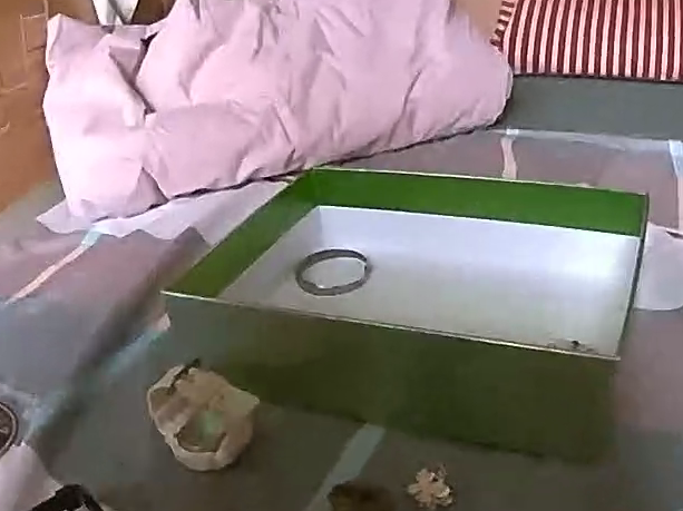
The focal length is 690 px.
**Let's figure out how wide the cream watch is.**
In reality, the cream watch is 0.062 meters wide.

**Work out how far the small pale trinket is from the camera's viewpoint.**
The camera sees the small pale trinket at a depth of 0.341 meters.

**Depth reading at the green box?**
The green box lies at roughly 0.360 meters from the camera.

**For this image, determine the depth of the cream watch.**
Looking through the camera, the cream watch is about 0.371 meters away.

